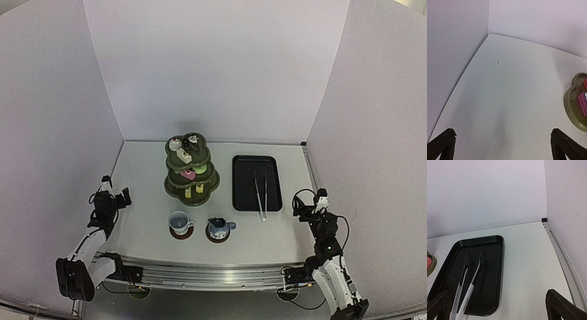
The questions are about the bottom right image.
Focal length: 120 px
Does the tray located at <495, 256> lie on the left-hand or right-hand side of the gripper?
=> Left.
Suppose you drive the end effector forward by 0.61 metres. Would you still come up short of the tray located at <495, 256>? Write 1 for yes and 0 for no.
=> 0
